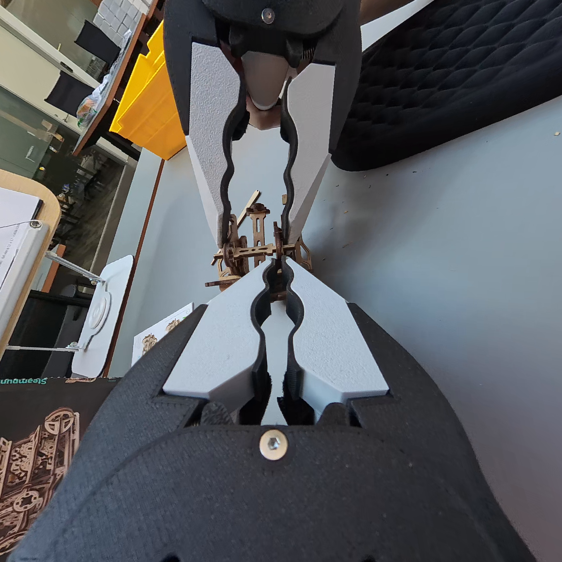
**Question:** Hey, which is nearer the camera, point (537, 359) or point (19, 183)?
**Answer:** Point (537, 359) is nearer.

**Question:** Hey, which is nearer the camera, point (31, 305) or point (537, 400)?
**Answer:** Point (537, 400) is nearer.

**Question:** Hey, which is nearer the camera, point (547, 368) or point (534, 99)?
**Answer:** Point (547, 368) is nearer.

**Question:** How long would a straight line from point (537, 359) to point (513, 476) be?
**Answer:** Close to 5.3 cm.

**Question:** What's the 3D distance point (534, 99) to point (31, 305)?
**Answer:** Approximately 151.2 cm.

**Question:** What's the z-distance of point (513, 476) from the camera?
**Answer:** 10.4 cm from the camera.

